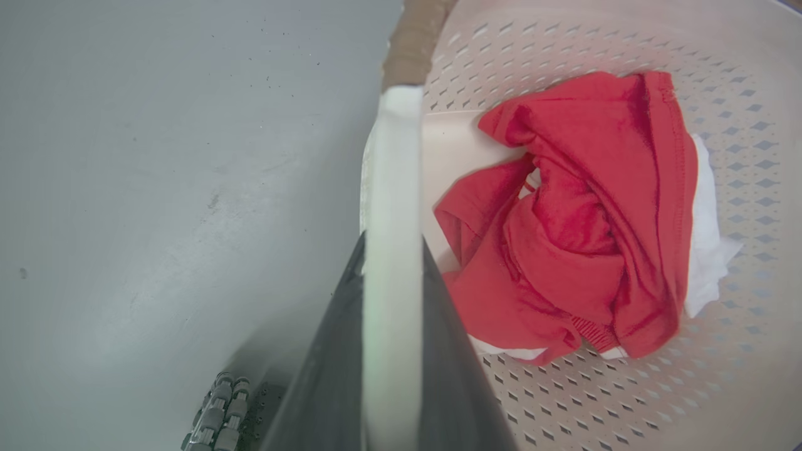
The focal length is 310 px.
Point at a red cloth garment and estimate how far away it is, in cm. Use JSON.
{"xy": [572, 252], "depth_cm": 20.7}
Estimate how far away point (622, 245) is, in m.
0.21
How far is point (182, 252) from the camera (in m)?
0.25
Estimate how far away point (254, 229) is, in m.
0.26
